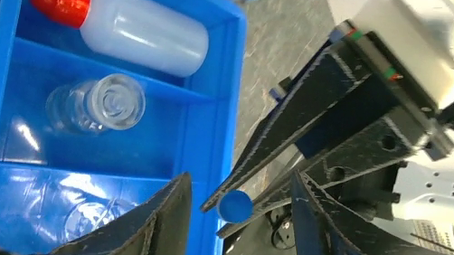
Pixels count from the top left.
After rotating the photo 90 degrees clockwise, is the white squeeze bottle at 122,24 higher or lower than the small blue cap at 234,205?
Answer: Higher
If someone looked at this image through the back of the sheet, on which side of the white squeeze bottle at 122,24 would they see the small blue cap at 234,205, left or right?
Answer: Left
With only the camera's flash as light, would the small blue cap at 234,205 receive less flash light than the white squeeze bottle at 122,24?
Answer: No
